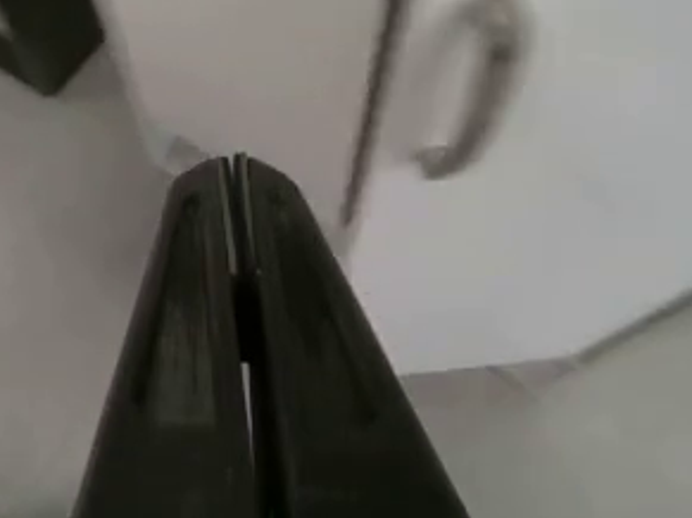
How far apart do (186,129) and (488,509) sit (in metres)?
0.53

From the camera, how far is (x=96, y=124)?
3.413ft

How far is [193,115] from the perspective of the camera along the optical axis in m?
0.80

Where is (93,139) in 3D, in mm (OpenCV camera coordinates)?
(-350, -168, 1034)

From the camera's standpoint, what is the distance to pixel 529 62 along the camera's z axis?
0.41 meters

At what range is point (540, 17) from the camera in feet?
1.24

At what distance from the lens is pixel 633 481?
3.005 feet

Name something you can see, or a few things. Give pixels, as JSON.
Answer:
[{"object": "handle", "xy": [491, 86]}]

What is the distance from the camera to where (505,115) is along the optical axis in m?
0.45

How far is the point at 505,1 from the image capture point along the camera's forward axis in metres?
0.37

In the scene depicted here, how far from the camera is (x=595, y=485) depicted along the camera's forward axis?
0.91 m

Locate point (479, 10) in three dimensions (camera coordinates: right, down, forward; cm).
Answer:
(6.1, -11.9, 38.5)
